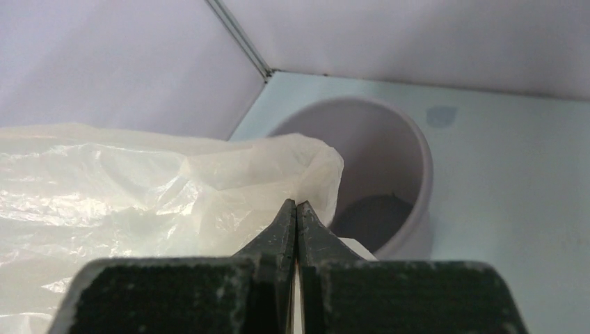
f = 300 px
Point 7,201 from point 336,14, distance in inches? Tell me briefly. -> They're about 25.7 inches apart.
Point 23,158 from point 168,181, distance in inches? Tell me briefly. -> They're about 4.3 inches apart.
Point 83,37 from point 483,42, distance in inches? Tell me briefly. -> They're about 31.2 inches apart.
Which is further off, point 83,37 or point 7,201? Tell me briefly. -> Point 83,37 is the more distant one.
